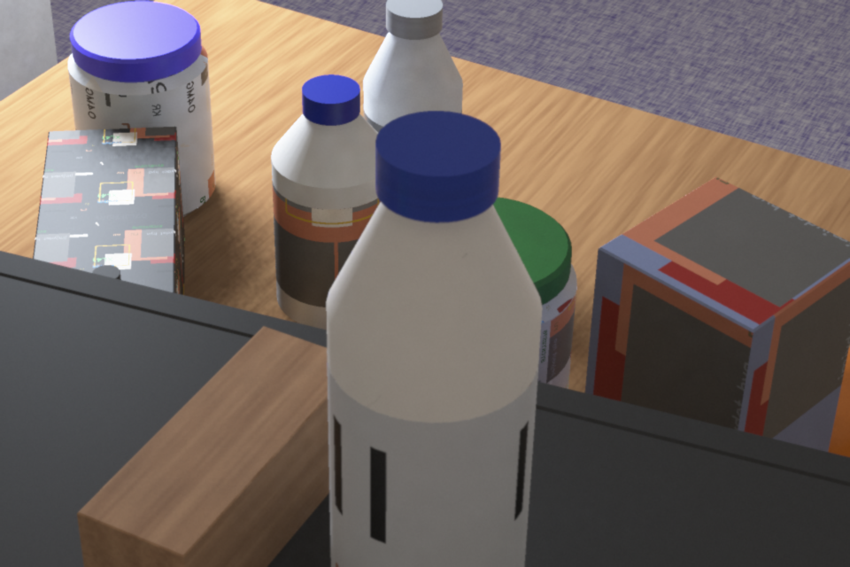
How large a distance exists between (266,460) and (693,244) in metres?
0.248

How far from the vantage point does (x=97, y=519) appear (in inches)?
19.09

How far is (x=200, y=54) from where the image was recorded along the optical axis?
3.303ft

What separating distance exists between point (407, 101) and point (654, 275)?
296 mm

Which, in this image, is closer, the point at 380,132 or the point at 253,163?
the point at 380,132

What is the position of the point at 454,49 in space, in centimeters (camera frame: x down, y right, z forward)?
(-38.7, 4.9, 291.1)

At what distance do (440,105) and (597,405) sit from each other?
382 mm

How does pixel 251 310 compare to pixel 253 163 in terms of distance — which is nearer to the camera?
pixel 251 310

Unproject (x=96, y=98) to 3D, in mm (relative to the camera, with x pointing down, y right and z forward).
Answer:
(-103, -183, 983)

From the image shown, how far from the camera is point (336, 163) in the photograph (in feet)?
2.958

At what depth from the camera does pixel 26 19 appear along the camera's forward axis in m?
1.372

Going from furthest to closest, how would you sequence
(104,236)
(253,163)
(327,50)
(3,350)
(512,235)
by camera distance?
(327,50)
(253,163)
(104,236)
(512,235)
(3,350)

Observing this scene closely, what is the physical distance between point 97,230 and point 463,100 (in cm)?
33.5

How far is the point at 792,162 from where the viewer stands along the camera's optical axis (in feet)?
3.615

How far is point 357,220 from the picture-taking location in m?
0.917

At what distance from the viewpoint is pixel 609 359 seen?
712mm

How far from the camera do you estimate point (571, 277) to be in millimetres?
807
